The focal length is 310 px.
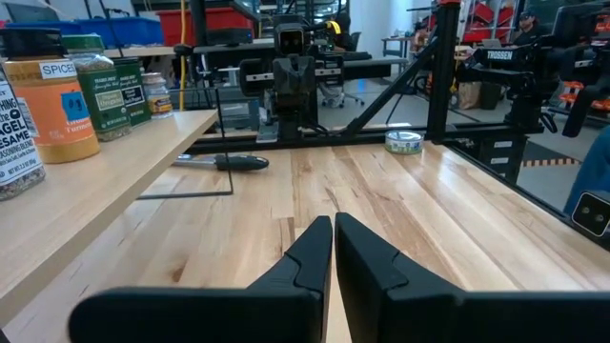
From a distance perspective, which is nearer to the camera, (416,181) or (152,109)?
(152,109)

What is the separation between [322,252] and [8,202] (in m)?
0.237

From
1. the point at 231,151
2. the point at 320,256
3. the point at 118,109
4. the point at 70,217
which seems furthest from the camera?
the point at 231,151

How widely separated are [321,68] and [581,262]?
0.468 m

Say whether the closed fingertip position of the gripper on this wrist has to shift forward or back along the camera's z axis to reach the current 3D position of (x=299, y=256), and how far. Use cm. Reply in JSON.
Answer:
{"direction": "back", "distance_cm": 3.8}

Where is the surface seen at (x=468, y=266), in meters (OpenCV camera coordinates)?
(0.180, 0.102, 0.343)

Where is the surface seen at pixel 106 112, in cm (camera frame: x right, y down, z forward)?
(-21.8, -6.7, 33.2)

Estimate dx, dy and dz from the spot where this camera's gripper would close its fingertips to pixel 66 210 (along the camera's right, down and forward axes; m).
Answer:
(-0.159, 0.003, 0.079)

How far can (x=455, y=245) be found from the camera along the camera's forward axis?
37.8cm

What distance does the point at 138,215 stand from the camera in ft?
1.545

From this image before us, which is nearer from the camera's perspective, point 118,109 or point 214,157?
point 118,109

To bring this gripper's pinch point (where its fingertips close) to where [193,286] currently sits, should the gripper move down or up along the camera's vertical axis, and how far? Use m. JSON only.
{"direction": "down", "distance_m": 0.100}

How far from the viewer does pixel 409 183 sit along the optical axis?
0.545 meters

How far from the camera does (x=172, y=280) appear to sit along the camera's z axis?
338 millimetres

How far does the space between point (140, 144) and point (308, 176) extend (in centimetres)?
32.1

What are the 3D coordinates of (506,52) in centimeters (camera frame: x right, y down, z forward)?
(49.2, -30.2, 75.5)

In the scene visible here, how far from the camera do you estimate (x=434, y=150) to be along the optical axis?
27.53 inches

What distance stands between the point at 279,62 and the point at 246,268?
13.67 inches

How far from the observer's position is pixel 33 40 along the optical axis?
0.245 meters

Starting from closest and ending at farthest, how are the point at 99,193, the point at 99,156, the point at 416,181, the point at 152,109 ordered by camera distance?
the point at 99,193, the point at 99,156, the point at 152,109, the point at 416,181

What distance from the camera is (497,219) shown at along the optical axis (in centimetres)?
42.9

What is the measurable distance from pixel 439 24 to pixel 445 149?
27.6 centimetres

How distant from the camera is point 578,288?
0.309 metres

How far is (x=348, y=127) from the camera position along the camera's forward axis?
2.523 ft

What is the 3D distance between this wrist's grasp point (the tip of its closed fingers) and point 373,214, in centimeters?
35.4

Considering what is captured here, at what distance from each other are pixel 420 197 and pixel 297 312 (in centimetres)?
49.6
